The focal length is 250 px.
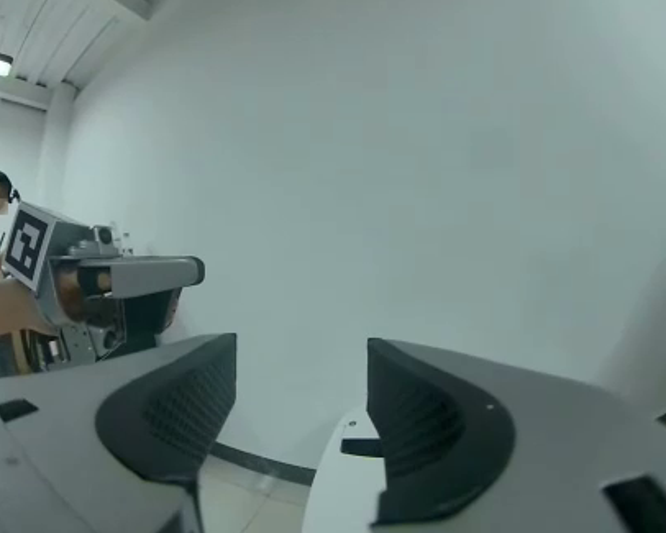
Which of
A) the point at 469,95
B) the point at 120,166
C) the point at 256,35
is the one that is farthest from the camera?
the point at 120,166

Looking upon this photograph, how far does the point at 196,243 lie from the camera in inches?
38.22

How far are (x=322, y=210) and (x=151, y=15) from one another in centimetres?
203.6

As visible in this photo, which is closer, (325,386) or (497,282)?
(497,282)

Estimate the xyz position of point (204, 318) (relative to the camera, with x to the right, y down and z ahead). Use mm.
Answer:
(-553, 246, 1004)

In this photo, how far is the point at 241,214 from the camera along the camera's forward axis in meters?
0.889

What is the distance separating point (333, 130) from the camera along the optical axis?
0.750m

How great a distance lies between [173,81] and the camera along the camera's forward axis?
91.9cm

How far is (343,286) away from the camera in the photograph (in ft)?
2.673

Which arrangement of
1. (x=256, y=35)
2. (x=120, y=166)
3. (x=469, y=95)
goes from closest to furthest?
(x=469, y=95) → (x=256, y=35) → (x=120, y=166)

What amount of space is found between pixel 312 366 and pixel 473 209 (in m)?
0.738

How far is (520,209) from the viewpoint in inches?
24.99

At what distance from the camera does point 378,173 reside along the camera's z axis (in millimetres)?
733

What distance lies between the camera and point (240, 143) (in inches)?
33.63

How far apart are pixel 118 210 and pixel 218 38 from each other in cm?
113.3

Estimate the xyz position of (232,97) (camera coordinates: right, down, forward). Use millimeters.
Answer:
(-422, -712, 838)

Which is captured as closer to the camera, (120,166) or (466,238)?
(466,238)

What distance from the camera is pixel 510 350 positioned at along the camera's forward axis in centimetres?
69.3

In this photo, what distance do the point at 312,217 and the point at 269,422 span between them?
86.5cm

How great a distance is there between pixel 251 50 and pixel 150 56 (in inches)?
36.18

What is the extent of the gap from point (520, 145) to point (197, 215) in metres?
1.218

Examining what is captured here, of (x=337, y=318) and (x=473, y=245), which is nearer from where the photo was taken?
(x=473, y=245)

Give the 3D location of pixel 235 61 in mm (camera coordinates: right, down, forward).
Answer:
(-422, -906, 810)
